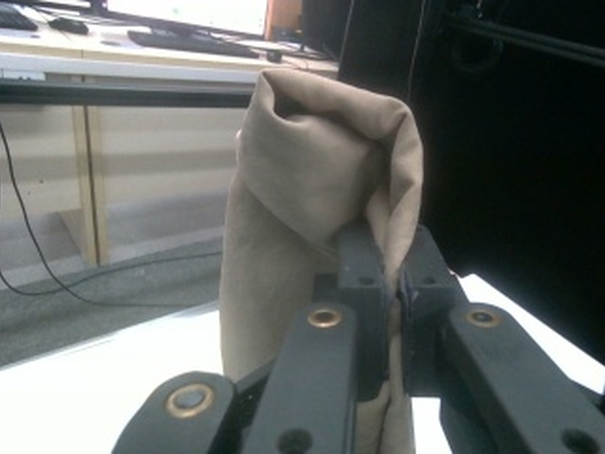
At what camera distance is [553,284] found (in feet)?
3.859

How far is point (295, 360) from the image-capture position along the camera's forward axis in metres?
0.062

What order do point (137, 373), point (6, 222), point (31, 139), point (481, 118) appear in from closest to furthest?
point (137, 373), point (31, 139), point (481, 118), point (6, 222)

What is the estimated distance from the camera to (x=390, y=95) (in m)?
1.419

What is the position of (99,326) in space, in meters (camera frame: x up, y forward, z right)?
(-0.299, 1.291, -0.607)

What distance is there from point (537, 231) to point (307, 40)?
142.9 cm

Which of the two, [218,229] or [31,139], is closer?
[31,139]

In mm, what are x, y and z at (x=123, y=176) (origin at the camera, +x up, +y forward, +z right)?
(167, 1425, -590)

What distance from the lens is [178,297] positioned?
1458 mm

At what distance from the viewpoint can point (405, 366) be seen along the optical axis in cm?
8.1

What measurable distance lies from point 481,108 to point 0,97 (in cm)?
124.4

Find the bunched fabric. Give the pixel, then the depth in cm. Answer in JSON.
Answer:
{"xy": [309, 190], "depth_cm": 10.6}

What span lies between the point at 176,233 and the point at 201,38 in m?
0.780

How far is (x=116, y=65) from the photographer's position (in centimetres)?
120.6

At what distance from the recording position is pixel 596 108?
1.006 m

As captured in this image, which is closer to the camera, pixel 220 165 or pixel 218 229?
pixel 220 165

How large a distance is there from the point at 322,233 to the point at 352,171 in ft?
0.067

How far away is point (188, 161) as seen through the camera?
153.6 centimetres
